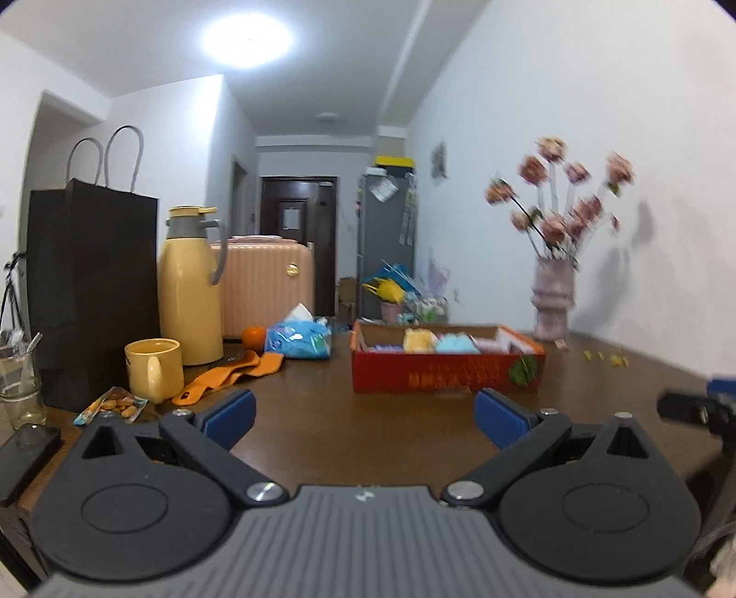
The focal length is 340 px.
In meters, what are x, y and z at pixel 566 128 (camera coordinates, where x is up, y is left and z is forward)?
(0.664, -0.742, 0.995)

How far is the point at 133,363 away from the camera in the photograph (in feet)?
1.339

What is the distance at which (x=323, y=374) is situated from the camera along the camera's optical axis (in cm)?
61.1

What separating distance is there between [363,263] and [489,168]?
6.137 feet

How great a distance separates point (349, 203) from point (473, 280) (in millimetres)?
3349

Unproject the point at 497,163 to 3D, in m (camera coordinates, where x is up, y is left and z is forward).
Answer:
(0.754, -0.686, 1.605)

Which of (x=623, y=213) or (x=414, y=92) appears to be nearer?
(x=623, y=213)

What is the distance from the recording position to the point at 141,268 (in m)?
0.507

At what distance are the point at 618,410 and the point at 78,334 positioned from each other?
78.8 cm

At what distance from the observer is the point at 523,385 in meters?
0.526

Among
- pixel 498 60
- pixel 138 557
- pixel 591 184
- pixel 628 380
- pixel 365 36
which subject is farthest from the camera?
pixel 365 36

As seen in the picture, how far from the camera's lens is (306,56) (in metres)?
2.368

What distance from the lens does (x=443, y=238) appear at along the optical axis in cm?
255.7

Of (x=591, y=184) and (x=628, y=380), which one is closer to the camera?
(x=628, y=380)

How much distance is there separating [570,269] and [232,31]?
2.754 metres

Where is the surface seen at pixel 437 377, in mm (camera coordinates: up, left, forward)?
(-110, -111, 522)

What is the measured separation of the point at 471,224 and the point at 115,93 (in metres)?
3.670

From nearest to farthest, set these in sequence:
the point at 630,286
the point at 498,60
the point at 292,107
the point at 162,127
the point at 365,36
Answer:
1. the point at 630,286
2. the point at 498,60
3. the point at 365,36
4. the point at 162,127
5. the point at 292,107

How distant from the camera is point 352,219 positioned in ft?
16.236

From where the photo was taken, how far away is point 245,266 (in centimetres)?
76.1

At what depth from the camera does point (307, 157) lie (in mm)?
4747

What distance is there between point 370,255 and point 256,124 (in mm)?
2470
